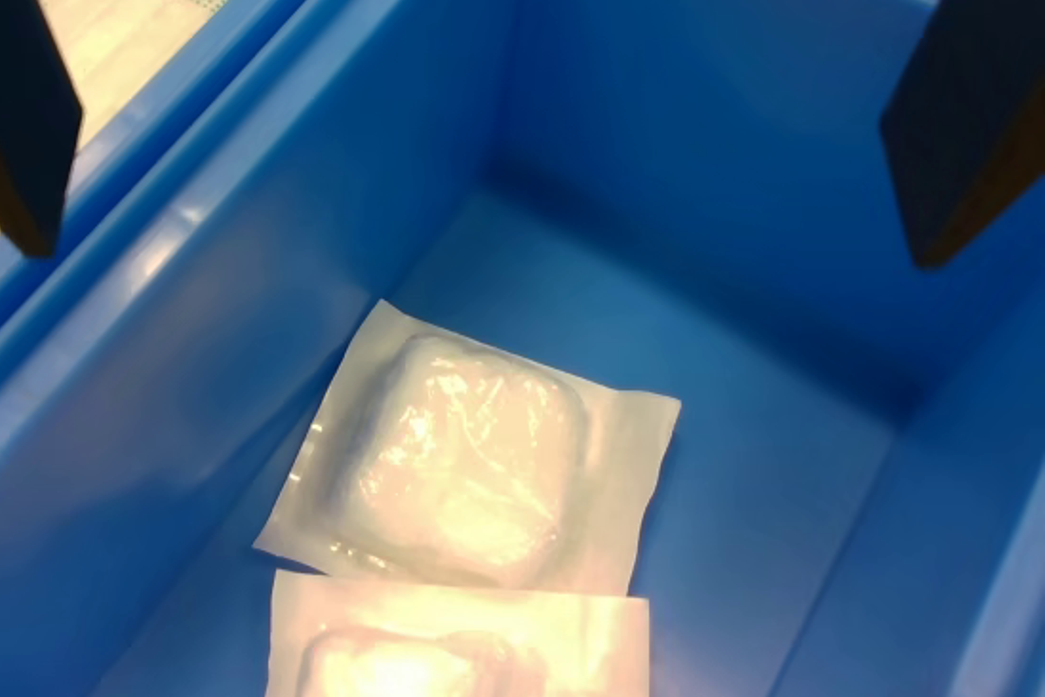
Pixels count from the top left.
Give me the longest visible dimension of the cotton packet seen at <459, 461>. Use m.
0.080 meters.
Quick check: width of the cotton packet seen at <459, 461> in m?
0.055 meters.
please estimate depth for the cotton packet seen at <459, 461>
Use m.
0.260 meters.
